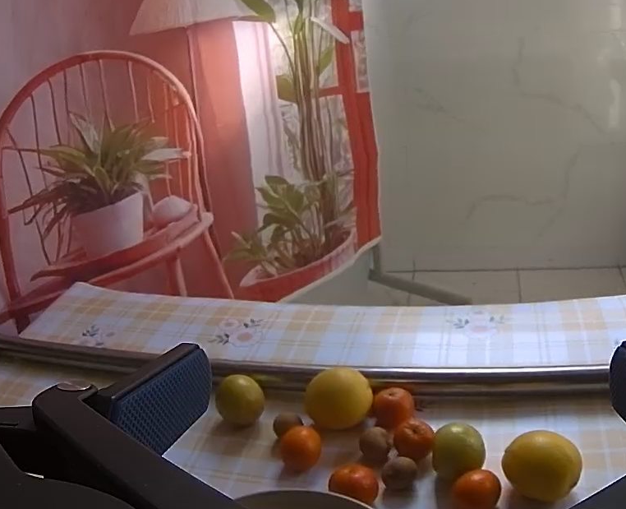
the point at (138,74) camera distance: 1.0 m.
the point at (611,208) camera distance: 1.5 m.
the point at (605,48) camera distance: 1.4 m.
